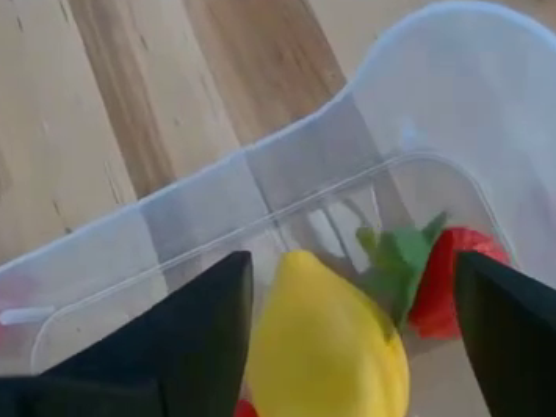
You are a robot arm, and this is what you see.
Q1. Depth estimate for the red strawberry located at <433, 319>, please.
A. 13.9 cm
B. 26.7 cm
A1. A

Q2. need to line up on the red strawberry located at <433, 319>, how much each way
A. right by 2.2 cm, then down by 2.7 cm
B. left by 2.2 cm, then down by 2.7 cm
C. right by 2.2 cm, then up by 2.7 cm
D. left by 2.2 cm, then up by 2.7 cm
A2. A

